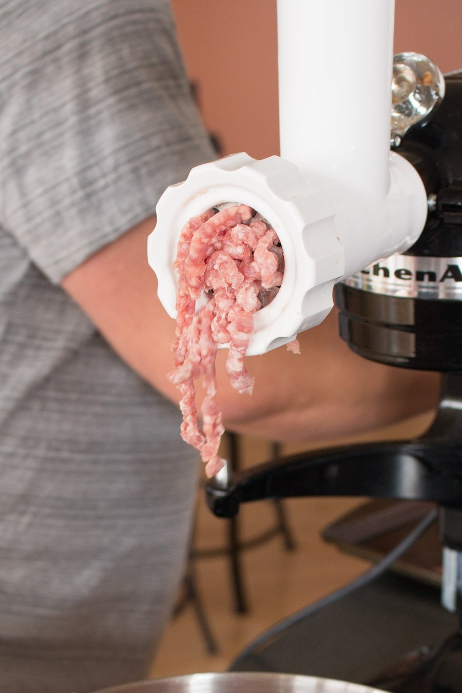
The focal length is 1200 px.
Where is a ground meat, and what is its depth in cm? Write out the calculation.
Location: (224, 314)
Edge pixels: (207, 475), (236, 206)
Size in the image = √((236 − 207)² + (475 − 206)²) = 271 px
Physical size ≈ 9.3 cm
Depth = focal length × physical size ÷ size in the image = 1200 × 9.3 ÷ 271 = 41.2 cm
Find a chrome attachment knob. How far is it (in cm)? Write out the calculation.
Location: (414, 91)
Edge pixels: (398, 141), (421, 55)
Size in the image = √((421 − 398)² + (141 − 55)²) = 89 px
Physical size ≈ 3.6 cm
Depth = focal length × physical size ÷ size in the image = 1200 × 3.6 ÷ 89 = 48.5 cm
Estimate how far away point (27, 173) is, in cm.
70.2
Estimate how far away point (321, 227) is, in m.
0.397
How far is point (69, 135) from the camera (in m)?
0.693
